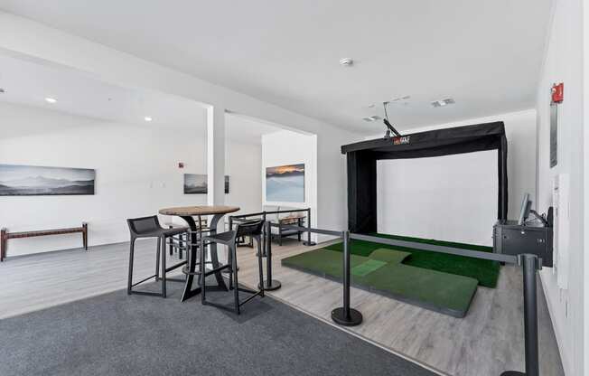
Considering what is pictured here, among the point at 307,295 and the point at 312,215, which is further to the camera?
the point at 312,215

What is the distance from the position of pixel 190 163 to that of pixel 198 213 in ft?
17.4

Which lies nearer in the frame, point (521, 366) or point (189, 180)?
point (521, 366)

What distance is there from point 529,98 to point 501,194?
1768 millimetres

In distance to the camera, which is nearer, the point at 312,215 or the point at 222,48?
the point at 222,48

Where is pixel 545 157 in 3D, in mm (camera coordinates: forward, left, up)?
(3035, -3055, 369)

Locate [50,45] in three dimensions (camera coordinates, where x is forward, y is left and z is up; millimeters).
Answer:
(2562, 2514, 1464)

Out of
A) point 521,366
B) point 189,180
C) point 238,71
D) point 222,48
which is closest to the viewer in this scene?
point 521,366

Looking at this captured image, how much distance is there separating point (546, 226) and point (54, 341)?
172 inches

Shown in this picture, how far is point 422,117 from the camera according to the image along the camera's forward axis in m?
5.74

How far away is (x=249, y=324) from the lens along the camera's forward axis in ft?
7.90

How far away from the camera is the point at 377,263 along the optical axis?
4133 mm

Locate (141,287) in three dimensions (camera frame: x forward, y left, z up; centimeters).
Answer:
(328, 202, -131)

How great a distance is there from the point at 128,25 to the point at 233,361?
3301 mm

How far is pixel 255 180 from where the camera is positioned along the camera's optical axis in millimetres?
9148

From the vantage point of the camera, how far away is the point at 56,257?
4.86 metres

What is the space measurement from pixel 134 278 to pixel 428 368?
12.3ft

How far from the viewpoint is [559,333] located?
2021 mm

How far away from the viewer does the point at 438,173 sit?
6328 mm

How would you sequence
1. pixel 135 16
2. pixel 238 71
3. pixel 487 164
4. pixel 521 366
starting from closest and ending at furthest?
pixel 521 366
pixel 135 16
pixel 238 71
pixel 487 164

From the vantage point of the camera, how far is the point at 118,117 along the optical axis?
224 inches

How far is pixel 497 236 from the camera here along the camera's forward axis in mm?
2535

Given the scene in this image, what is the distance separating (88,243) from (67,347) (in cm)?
461
